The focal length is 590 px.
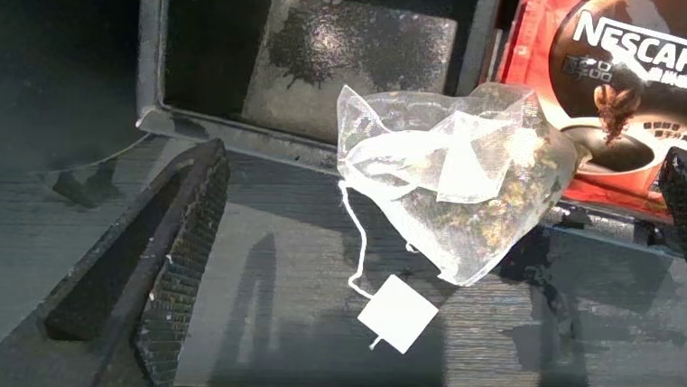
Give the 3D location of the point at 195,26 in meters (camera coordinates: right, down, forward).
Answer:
(-0.038, -0.044, 0.160)

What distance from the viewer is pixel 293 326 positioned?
0.711 ft

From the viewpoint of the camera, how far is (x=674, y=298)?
0.20m

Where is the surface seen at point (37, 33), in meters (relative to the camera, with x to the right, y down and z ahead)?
(-0.073, -0.039, 0.149)

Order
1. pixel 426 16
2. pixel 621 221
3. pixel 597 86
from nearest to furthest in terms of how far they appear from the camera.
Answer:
pixel 621 221 < pixel 597 86 < pixel 426 16

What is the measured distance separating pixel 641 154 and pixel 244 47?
125mm

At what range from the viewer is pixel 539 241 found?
0.20 m

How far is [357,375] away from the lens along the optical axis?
0.21 metres

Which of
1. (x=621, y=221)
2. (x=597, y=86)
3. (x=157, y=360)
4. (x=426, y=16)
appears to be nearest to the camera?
(x=157, y=360)

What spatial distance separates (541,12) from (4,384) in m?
0.14

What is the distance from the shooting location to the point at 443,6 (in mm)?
193

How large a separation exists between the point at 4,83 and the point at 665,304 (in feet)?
0.69

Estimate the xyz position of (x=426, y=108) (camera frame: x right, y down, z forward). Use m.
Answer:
(0.017, -0.017, 0.116)

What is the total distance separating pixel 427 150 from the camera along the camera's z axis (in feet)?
0.36

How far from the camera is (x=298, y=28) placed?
0.663 feet

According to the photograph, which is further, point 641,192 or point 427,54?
point 427,54

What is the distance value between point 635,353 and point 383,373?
9.0cm

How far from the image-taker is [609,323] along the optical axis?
7.83 inches

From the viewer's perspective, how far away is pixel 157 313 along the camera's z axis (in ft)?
0.27

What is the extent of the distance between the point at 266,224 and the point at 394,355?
0.07 metres

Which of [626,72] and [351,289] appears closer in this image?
[626,72]

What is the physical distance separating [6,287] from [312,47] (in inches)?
5.74

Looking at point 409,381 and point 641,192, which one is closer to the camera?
point 641,192
